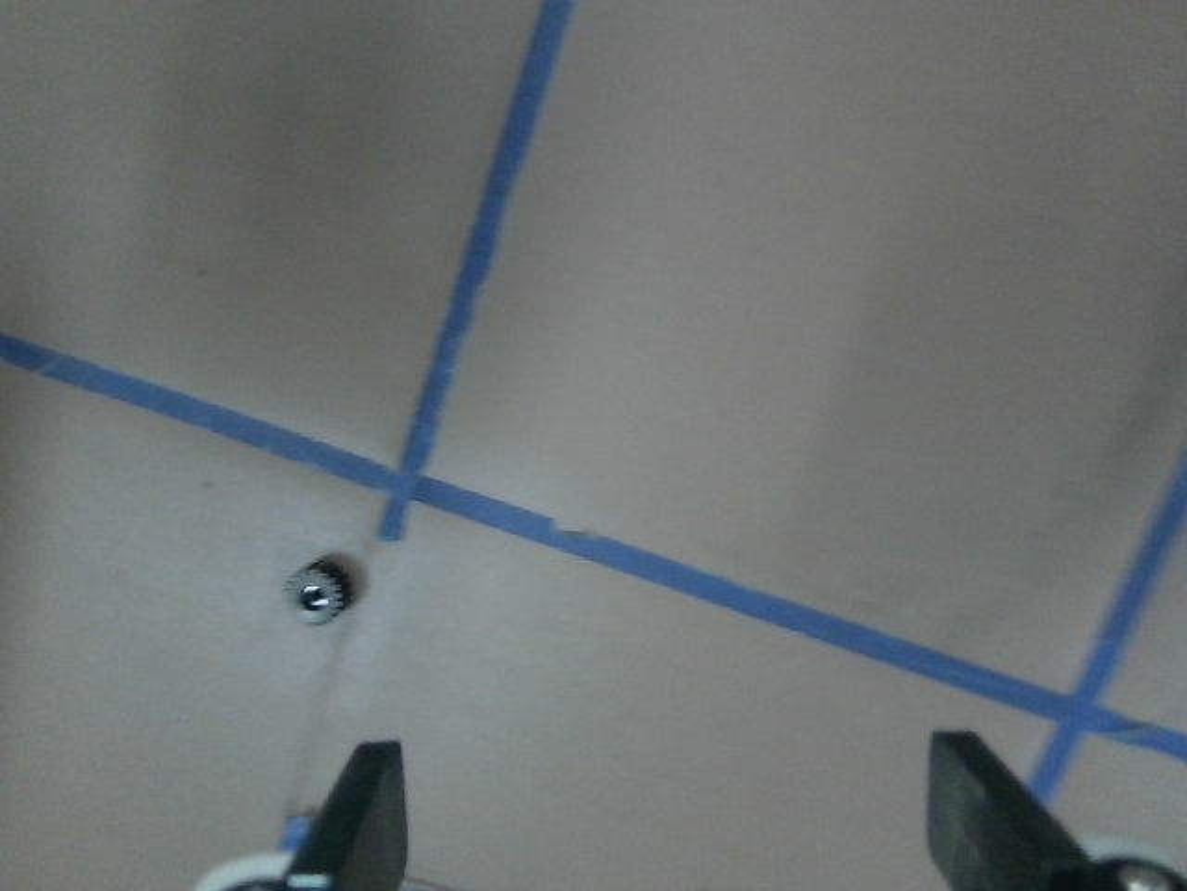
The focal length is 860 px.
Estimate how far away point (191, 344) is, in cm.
30.4
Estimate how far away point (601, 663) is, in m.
0.307
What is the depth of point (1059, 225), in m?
0.266
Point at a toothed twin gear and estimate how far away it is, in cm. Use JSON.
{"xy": [319, 593], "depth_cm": 31.3}
